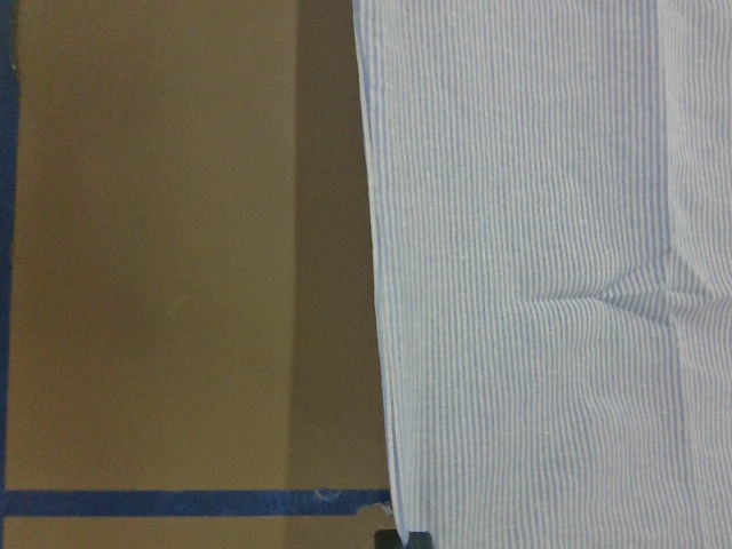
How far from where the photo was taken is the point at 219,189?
0.207m

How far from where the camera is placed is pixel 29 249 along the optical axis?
20.1cm

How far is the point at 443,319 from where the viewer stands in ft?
0.686

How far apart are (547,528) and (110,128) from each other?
0.230m

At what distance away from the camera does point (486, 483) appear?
0.202m

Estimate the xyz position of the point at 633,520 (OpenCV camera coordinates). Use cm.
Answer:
(10.8, 9.8, 21.4)

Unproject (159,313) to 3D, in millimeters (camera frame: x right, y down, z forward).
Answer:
(-80, 14, 205)

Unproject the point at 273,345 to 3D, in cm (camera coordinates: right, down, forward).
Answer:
(-3.6, 2.7, 20.7)

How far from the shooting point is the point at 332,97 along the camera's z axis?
21.0 centimetres

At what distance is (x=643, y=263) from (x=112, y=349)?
0.212m

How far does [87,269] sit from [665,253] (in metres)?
0.228

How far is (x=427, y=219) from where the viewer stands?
0.211 meters

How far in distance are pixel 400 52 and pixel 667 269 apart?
0.138 meters

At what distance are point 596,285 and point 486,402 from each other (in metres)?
0.065

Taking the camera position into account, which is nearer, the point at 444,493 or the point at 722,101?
the point at 444,493

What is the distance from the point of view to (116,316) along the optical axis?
0.667ft

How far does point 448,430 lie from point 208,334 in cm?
9.9

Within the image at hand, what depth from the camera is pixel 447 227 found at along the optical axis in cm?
21.1

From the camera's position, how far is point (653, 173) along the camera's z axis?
0.217 meters
